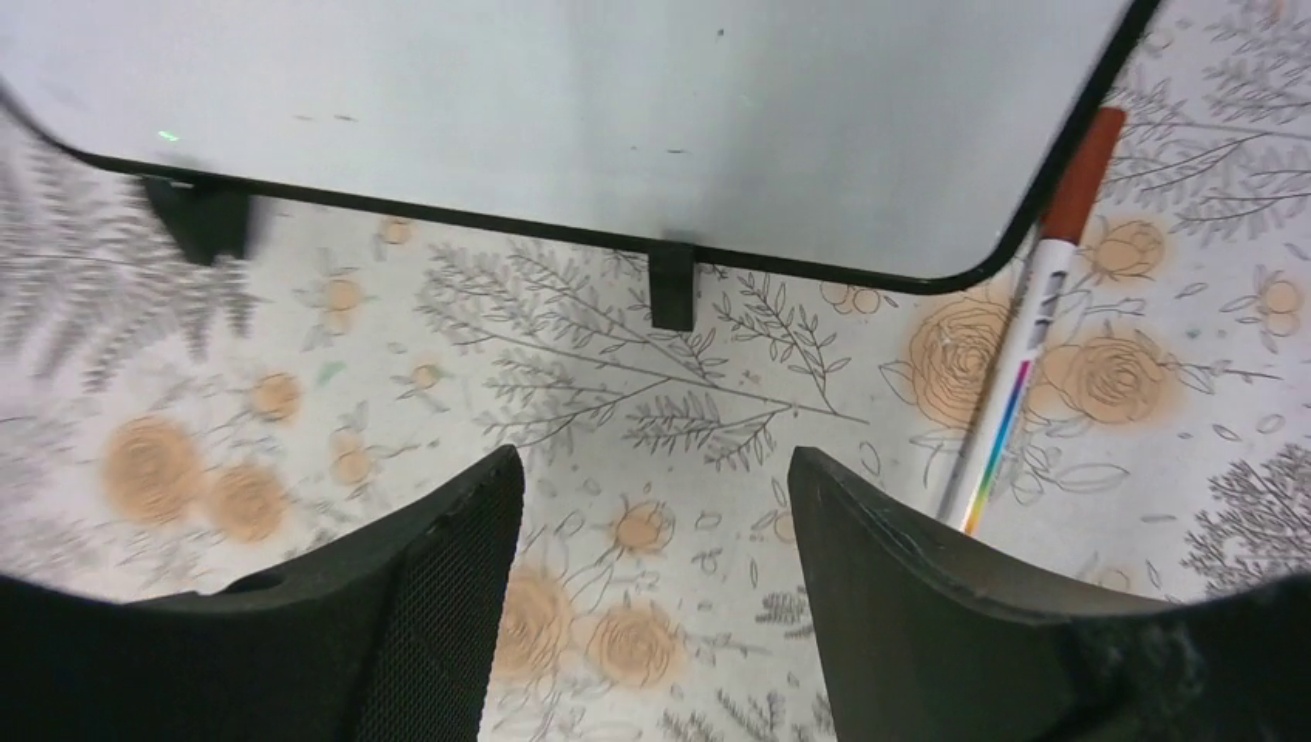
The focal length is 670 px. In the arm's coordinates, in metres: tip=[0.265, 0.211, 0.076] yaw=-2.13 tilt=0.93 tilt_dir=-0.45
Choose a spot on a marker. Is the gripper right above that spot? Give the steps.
Marker: pixel (1062, 224)
Where the gripper would land: (691, 445)
Gap right in the picture ≈ 0.111 m
Gap up in the picture ≈ 0.066 m
Picture right, in the arm's axes = (cos(yaw), sin(yaw)) = (cos(-2.13), sin(-2.13)) = (-0.531, -0.848)
Picture up, in the arm's axes = (-sin(yaw), cos(yaw)) = (0.848, -0.531)
Move = gap right × picture right + gap up × picture up = 0.111 × (-0.531, -0.848) + 0.066 × (0.848, -0.531) = (-0.003, -0.129) m
Target = tip + move = (0.265, 0.211) + (-0.003, -0.129) = (0.262, 0.082) m
Distance to move = √((-0.003)² + (-0.129)²) = 0.129 m
Lined up (within 0.02 m)? 0.129 ≥ 0.02, so no
